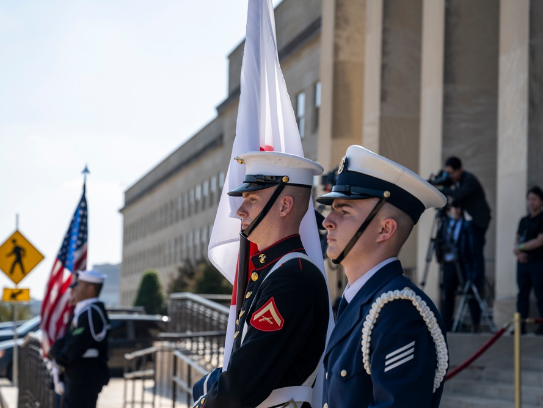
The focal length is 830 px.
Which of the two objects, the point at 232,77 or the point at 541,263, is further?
the point at 232,77

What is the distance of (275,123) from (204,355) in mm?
7552

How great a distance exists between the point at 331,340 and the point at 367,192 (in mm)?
575

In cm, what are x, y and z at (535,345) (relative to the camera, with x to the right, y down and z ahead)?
(304, 163, 949)

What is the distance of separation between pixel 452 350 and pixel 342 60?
10157mm

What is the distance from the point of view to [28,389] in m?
13.0

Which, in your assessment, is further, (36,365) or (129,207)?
(129,207)

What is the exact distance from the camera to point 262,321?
11.7 feet

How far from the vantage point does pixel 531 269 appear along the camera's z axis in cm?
967

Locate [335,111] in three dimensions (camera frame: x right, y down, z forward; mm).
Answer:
(1427, -2066, 18386)

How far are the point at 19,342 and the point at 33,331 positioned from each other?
1.74 metres

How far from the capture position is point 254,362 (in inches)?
138

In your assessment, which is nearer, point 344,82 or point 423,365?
point 423,365

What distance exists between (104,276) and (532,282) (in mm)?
4933

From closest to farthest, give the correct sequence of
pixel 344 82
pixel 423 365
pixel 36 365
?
pixel 423 365 → pixel 36 365 → pixel 344 82

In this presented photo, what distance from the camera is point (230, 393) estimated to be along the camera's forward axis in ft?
11.4

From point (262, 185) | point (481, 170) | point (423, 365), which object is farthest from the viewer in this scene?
point (481, 170)

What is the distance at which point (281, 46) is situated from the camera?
3189cm

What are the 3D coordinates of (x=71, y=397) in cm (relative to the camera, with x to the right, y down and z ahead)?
(-200, 194, 830)

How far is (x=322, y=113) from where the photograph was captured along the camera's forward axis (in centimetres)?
1879

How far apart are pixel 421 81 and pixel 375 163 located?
41.9 feet

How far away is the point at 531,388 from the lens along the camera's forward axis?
8.36 metres

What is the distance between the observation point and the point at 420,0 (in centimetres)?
1641
